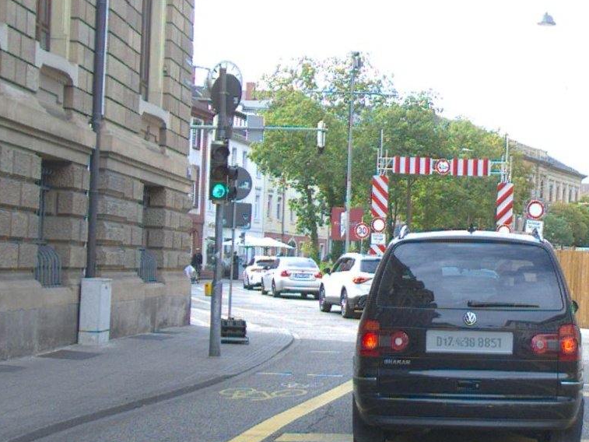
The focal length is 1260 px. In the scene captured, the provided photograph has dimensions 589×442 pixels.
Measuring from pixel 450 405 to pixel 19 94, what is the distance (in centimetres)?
1036

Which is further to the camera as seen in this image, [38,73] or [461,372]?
[38,73]

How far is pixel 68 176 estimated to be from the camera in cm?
1991

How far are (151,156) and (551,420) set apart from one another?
15869mm

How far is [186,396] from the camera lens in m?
14.3

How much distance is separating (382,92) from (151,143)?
47378 millimetres

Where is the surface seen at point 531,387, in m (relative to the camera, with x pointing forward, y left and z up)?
(8.59, -1.63, -1.11)

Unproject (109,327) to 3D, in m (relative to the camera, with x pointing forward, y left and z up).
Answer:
(20.37, 2.88, -1.59)

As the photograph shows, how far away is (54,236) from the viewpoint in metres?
19.9

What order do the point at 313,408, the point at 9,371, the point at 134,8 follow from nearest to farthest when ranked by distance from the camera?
the point at 313,408 → the point at 9,371 → the point at 134,8

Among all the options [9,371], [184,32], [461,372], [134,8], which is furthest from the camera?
[184,32]

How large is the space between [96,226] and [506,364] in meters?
13.2

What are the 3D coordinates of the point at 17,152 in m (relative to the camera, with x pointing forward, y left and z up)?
(17.25, 3.59, 0.84)

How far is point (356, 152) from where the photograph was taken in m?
70.5

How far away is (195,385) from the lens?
15.0 m

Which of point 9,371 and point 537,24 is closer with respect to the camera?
point 9,371

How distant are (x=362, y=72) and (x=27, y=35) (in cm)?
5485

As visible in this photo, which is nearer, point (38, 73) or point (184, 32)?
point (38, 73)

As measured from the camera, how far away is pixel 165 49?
2602 cm

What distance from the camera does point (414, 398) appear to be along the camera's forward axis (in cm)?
873

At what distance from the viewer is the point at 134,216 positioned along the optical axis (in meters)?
22.9

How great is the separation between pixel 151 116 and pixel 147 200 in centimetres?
197

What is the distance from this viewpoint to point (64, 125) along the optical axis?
19.0m
